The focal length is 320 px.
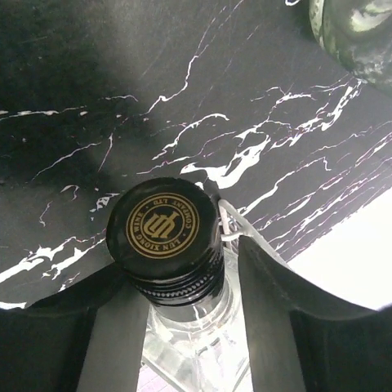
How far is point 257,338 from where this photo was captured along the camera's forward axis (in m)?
0.093

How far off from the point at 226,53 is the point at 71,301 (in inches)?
3.97

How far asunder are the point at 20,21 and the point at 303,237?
1.153 feet

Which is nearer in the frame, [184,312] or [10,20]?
[10,20]

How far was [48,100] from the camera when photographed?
9.6 cm

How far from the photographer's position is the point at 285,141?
19.4 cm

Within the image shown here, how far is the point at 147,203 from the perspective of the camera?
0.097m

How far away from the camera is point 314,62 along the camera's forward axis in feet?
0.513

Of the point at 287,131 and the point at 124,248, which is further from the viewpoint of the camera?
the point at 287,131

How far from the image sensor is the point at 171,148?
14.1 centimetres

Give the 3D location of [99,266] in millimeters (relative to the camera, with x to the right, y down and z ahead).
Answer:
(-52, 38, 173)

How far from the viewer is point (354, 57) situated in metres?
0.123

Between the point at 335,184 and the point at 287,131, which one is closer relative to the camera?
the point at 287,131

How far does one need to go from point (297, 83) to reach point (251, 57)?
40 mm

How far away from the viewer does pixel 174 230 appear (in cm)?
9.3

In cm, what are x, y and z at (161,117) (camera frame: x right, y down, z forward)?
(-1.3, -3.1, 12.6)

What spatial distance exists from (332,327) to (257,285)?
1.99 inches
